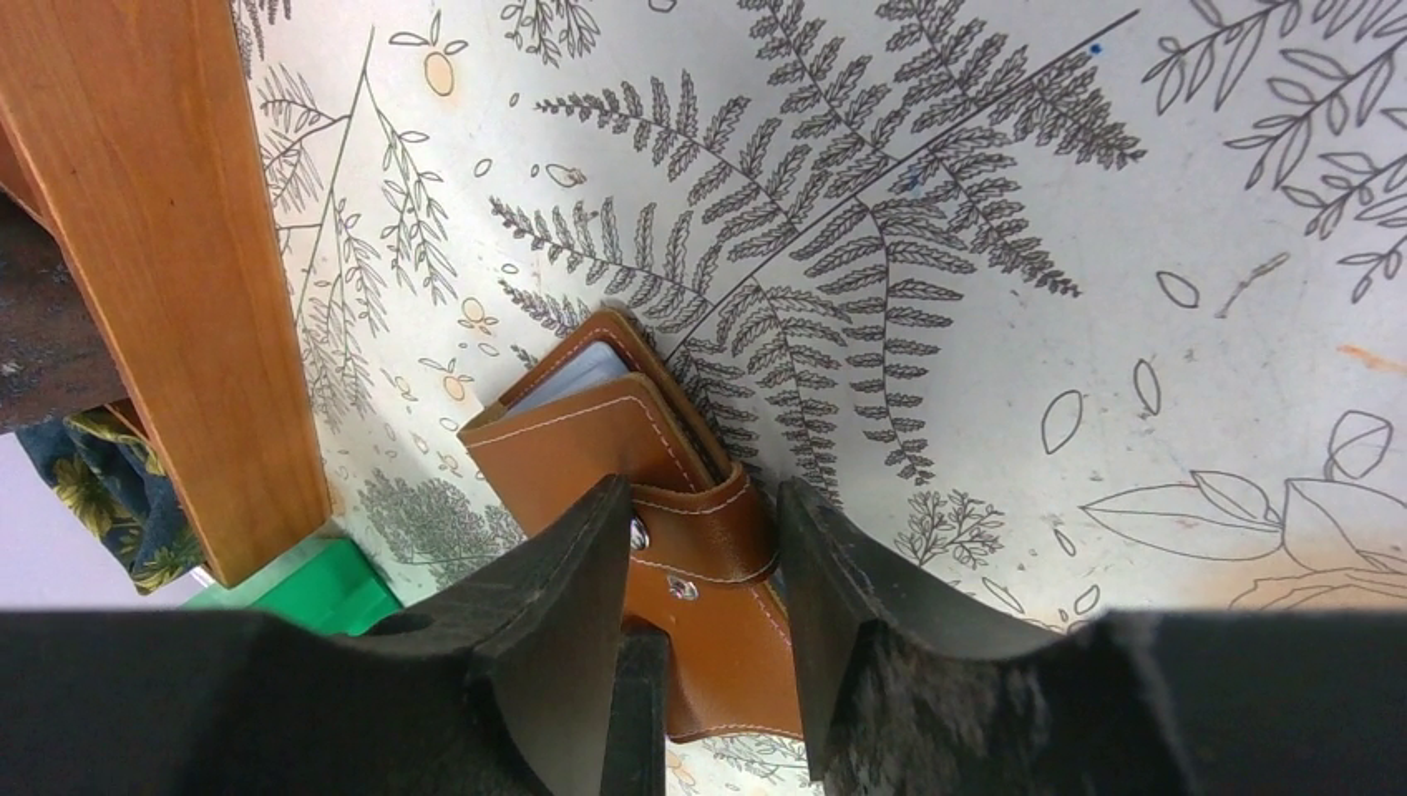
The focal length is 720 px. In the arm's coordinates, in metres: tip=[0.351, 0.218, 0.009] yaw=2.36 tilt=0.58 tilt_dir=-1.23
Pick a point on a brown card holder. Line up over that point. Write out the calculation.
Brown card holder: pixel (628, 430)
Going straight down, the gripper lands at: (706, 494)
Gap right in the image: about -0.016 m
Gap up in the image: about 0.014 m
Image right, in the arm's axes = (cos(yaw), sin(yaw)) = (cos(2.36), sin(2.36)) = (-0.710, 0.704)
Image up, in the arm's axes = (-sin(yaw), cos(yaw)) = (-0.704, -0.710)
Move = gap right * image right + gap up * image up = -0.016 * (-0.710, 0.704) + 0.014 * (-0.704, -0.710) = (0.002, -0.021) m
Target = tip + move = (0.351, 0.218) + (0.002, -0.021) = (0.353, 0.197) m
Distance to move = sqrt(0.002^2 + (-0.021)^2) = 0.021 m
Lined up before moving (within 0.02 m)? 0.021 >= 0.02, so no
